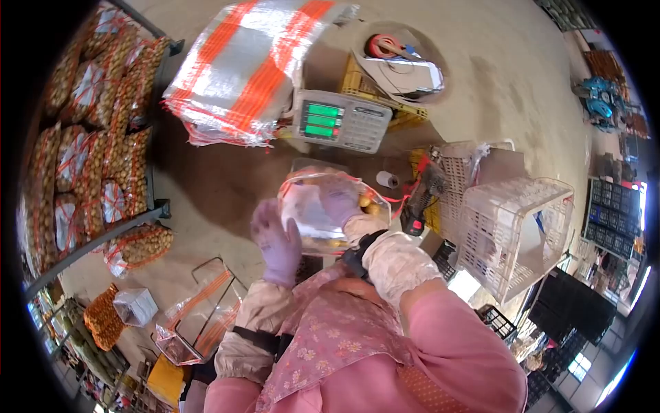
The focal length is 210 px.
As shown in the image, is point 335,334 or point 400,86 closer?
point 335,334

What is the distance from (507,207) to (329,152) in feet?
3.111

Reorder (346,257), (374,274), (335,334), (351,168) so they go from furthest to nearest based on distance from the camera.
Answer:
(351,168)
(346,257)
(374,274)
(335,334)

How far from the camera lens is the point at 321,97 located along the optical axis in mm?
475

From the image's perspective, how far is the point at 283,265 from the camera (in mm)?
396

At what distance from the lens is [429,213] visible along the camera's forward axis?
1205 millimetres

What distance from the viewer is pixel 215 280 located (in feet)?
3.599

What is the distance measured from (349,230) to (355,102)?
12.81 inches

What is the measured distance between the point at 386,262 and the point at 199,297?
1189mm

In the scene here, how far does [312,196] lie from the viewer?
55.4 centimetres

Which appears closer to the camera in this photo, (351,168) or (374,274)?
(374,274)

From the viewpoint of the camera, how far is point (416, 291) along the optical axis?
296mm

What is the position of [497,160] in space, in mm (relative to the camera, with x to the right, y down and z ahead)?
(801, -295, 818)

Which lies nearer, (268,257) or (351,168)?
(268,257)

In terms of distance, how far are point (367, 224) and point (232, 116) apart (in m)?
0.491

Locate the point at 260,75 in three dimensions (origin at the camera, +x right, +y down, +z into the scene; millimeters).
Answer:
(-258, -466, 534)

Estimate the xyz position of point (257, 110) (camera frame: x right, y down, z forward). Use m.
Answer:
(-0.247, -0.327, 0.543)

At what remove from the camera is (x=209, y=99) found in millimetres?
484

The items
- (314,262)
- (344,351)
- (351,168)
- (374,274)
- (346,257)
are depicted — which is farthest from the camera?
(351,168)

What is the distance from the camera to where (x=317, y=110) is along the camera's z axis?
19.50 inches

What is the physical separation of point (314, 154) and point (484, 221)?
0.960 meters

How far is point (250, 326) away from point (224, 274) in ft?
3.434

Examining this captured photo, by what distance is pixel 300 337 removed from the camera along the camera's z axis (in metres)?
0.288
